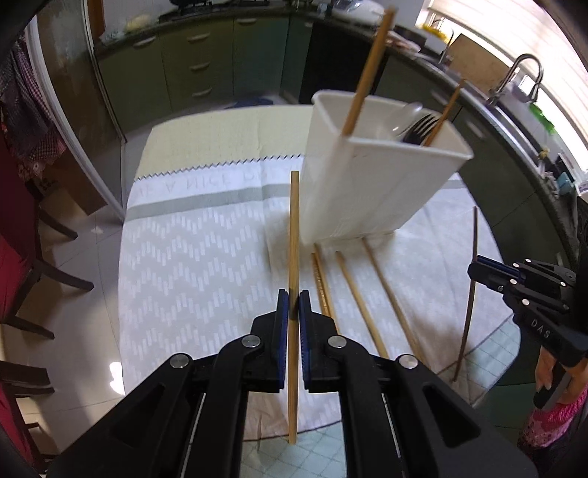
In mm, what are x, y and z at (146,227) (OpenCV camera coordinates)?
(-187, -15, 246)

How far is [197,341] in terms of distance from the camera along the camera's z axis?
0.199 m

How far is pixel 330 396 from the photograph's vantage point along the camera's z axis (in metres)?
0.190

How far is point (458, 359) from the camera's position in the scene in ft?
0.696

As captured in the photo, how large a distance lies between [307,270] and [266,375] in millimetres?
184

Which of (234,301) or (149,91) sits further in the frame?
(149,91)

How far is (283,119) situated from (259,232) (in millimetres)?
234

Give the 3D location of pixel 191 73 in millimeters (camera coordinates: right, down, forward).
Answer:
(-674, -1090, 1100)

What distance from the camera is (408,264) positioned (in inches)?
10.61

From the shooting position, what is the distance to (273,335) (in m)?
0.085

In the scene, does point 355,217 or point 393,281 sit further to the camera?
point 393,281

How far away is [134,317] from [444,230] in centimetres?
44.1

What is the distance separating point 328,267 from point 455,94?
0.768ft

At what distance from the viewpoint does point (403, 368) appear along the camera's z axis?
6.1 centimetres

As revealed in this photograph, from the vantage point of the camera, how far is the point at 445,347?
0.224 meters

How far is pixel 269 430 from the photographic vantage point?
166mm

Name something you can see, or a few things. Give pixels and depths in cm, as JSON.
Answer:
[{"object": "white patterned tablecloth", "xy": [190, 265], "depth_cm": 23.4}, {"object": "tall white plastic utensil holder", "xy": [369, 191], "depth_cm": 17.5}]

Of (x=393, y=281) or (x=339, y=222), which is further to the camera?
(x=393, y=281)
